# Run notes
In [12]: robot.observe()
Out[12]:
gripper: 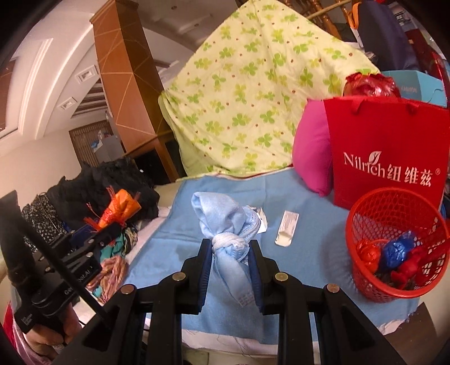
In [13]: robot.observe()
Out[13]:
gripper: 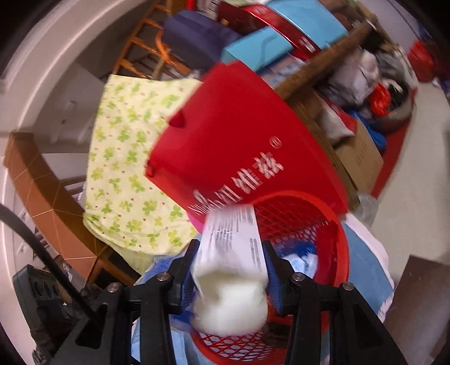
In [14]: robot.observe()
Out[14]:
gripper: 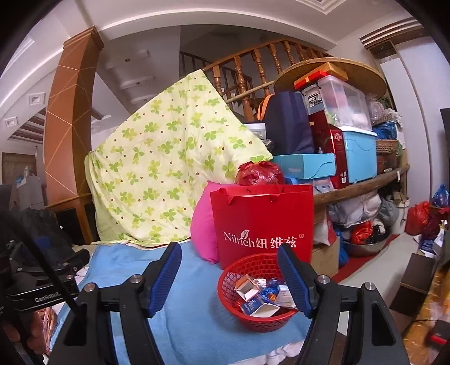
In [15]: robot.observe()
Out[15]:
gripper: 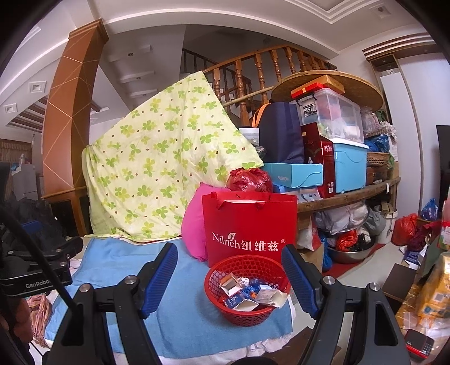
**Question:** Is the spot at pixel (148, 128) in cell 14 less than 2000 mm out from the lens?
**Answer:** Yes

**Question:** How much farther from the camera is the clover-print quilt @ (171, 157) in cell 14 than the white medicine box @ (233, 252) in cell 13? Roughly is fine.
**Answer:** 1170 mm

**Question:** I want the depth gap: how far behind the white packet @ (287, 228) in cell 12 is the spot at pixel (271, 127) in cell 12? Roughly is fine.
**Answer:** Approximately 602 mm

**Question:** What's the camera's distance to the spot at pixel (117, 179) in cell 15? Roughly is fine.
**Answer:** Approximately 1179 mm

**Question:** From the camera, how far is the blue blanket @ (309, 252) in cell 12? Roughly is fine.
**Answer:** Approximately 373 mm

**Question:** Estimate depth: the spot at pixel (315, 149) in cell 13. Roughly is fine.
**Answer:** Approximately 246 mm

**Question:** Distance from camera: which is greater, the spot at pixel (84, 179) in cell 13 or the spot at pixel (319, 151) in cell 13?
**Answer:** The spot at pixel (84, 179) in cell 13

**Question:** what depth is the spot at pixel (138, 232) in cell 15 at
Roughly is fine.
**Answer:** Approximately 1100 mm

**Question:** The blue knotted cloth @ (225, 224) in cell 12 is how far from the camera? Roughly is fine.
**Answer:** Approximately 111 mm

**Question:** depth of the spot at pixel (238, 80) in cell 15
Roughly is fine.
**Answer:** Approximately 1473 mm

